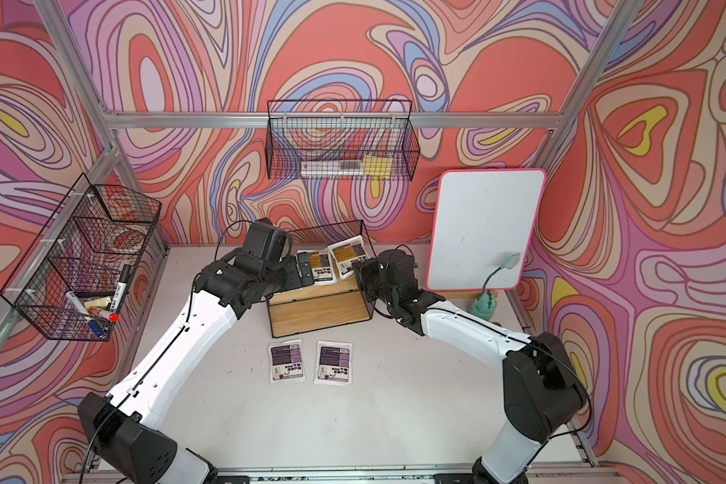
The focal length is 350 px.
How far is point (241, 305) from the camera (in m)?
0.513
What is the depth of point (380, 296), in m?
0.752
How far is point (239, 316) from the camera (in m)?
0.520
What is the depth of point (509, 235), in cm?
98.0
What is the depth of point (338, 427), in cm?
84.5
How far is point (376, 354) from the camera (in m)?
0.967
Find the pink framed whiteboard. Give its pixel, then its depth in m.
(475, 227), 0.963 m
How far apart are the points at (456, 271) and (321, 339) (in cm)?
43.9
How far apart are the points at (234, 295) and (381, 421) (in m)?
0.567
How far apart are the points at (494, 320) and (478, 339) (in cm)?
54.9
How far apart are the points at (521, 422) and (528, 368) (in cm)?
8.5
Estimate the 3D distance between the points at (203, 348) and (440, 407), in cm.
65.3
